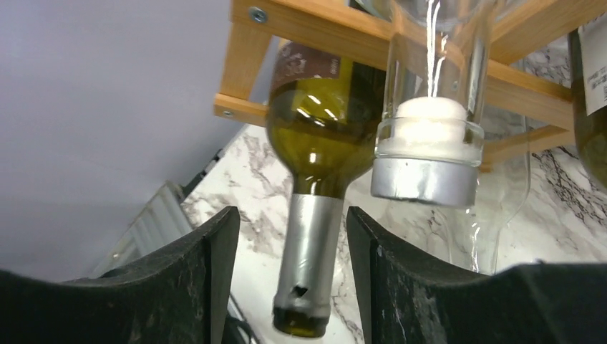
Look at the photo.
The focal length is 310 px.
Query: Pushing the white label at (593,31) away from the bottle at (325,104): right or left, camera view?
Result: right
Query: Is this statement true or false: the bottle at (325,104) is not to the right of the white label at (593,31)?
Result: true
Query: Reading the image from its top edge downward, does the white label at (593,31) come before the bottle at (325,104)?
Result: yes
